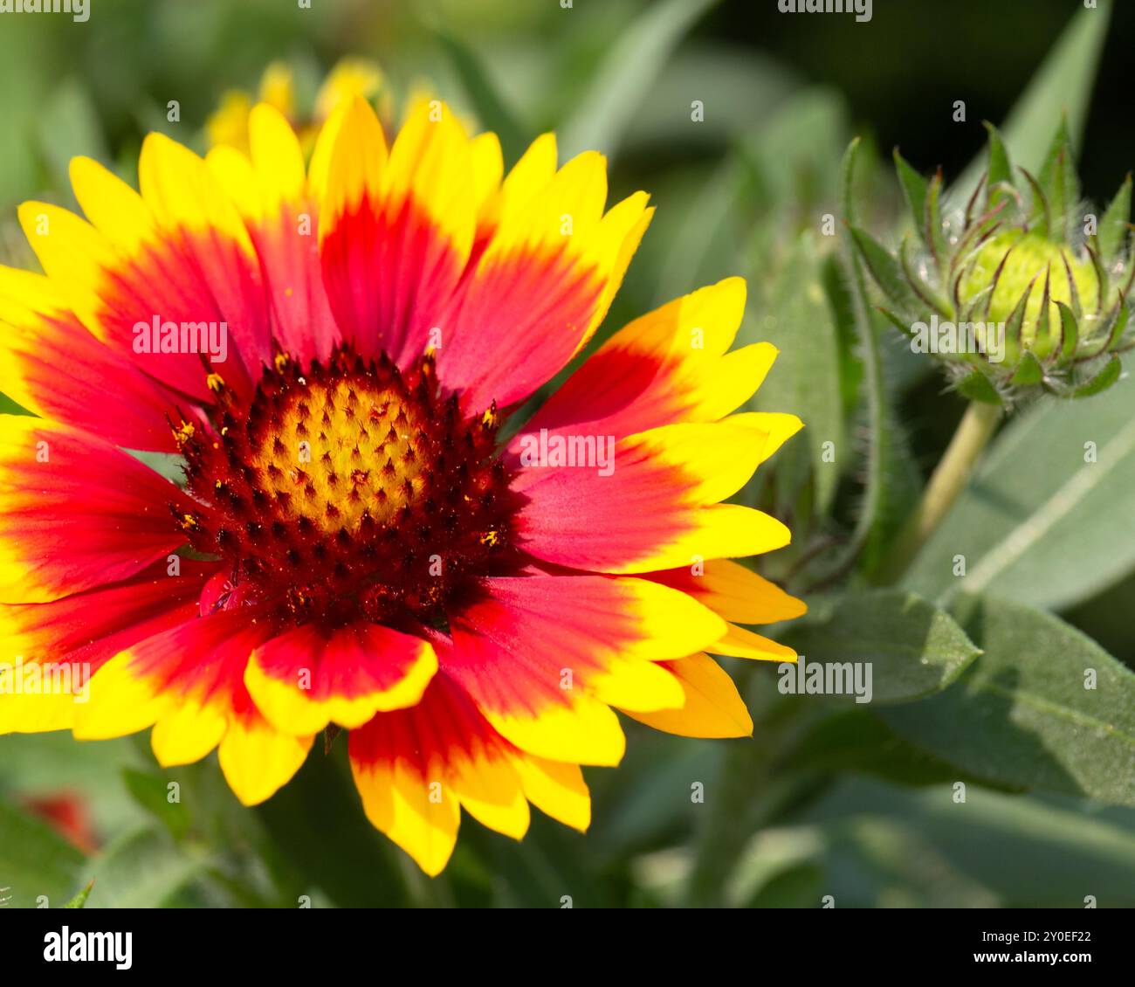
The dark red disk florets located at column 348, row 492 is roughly 2.8 cm across.
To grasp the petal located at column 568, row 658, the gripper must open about 1.5 cm.
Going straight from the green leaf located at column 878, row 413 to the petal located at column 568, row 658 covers 4.2 cm.
